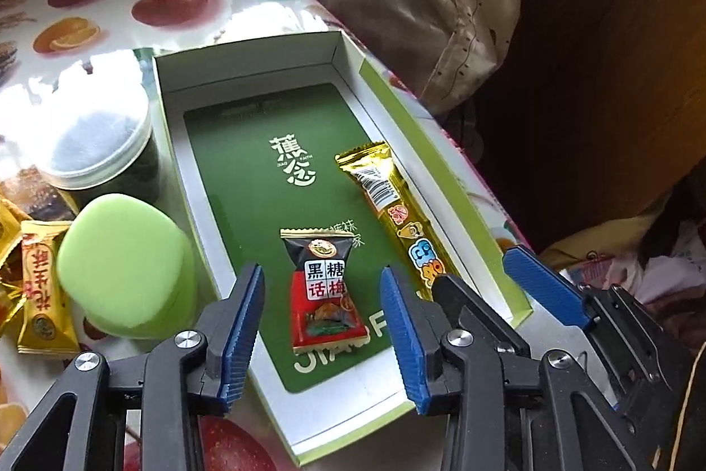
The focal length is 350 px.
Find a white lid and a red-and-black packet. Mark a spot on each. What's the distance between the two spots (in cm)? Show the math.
White lid: pixel (95, 125), depth: about 14.1 cm
Red-and-black packet: pixel (327, 321), depth: about 16.3 cm
Gap in the image plane: about 14.8 cm
Depth gap = 16.3 - 14.1 = 2.2 cm
Straight-line distance = sqrt(gap in the image plane^2 + depth gap^2) = sqrt(14.8^2 + 2.2^2) = 15.0 cm
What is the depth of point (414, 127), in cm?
21.8
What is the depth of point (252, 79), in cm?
24.9
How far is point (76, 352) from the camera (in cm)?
12.8
